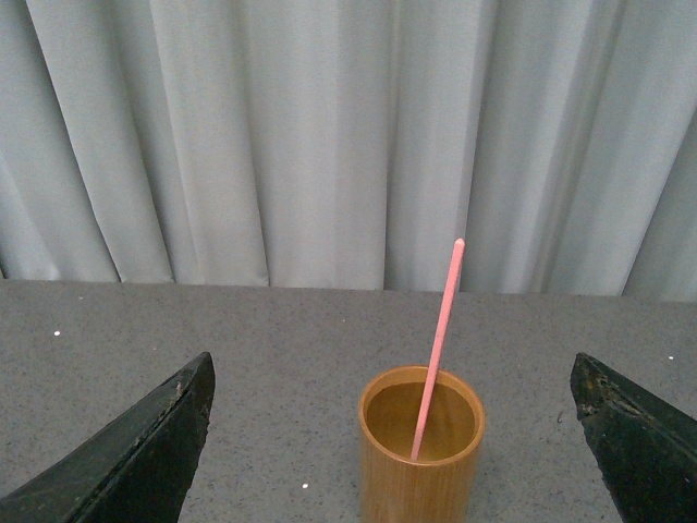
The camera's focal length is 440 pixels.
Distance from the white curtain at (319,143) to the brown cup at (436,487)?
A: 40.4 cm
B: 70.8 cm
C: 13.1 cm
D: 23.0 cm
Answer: A
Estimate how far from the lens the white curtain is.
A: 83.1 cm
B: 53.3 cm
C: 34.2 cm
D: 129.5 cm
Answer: B
